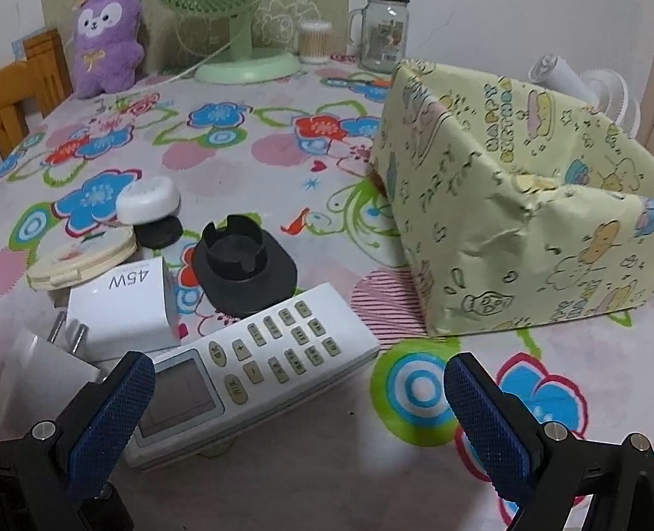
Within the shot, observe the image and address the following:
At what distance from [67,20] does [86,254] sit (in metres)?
0.620

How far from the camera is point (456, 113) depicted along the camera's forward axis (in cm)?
22.8

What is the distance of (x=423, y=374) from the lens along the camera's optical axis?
0.531ft

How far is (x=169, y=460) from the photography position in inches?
4.77

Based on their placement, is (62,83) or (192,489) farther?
(62,83)

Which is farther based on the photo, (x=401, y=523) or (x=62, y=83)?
(x=62, y=83)

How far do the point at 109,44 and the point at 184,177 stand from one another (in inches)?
15.05

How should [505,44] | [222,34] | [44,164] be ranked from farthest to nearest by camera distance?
1. [505,44]
2. [222,34]
3. [44,164]

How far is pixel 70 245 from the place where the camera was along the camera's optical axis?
0.186 metres

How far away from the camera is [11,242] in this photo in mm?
205

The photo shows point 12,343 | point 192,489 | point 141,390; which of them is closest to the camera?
point 141,390

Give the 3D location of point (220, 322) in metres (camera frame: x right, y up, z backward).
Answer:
(-0.055, -0.030, -0.177)

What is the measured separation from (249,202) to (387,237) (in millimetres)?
101

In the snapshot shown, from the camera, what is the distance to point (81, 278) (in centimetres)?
15.1

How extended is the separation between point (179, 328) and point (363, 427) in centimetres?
10.5

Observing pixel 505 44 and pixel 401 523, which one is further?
pixel 505 44

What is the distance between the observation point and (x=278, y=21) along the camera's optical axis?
529 mm

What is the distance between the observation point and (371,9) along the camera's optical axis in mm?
441

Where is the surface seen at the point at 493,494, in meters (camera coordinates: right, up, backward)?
(0.076, -0.101, -0.118)

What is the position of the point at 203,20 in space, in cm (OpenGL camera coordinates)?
(-21.5, 44.5, -49.4)

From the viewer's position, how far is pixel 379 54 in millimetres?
483

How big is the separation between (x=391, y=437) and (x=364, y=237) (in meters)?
0.129

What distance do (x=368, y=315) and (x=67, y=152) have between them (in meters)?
0.374
